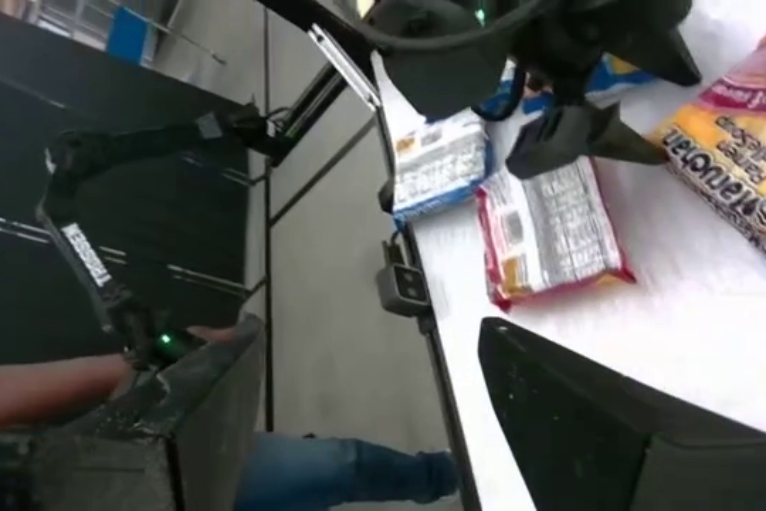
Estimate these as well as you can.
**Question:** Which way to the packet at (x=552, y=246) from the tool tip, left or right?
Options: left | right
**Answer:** right

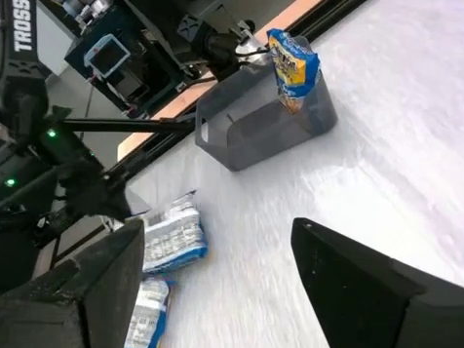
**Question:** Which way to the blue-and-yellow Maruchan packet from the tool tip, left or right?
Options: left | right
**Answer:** right

